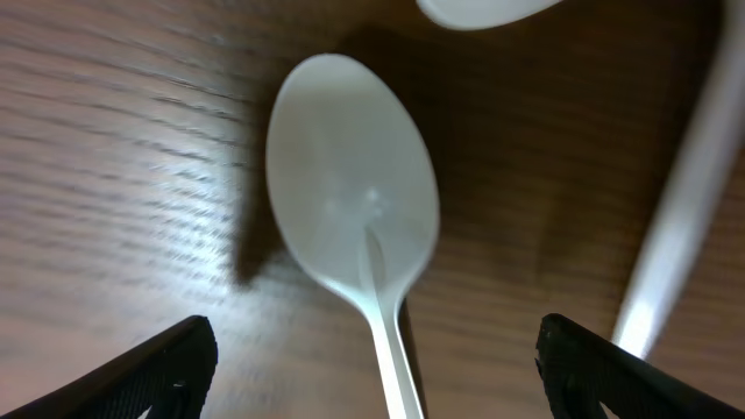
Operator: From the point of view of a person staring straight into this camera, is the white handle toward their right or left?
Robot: Left
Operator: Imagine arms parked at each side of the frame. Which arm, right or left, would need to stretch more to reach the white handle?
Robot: Left
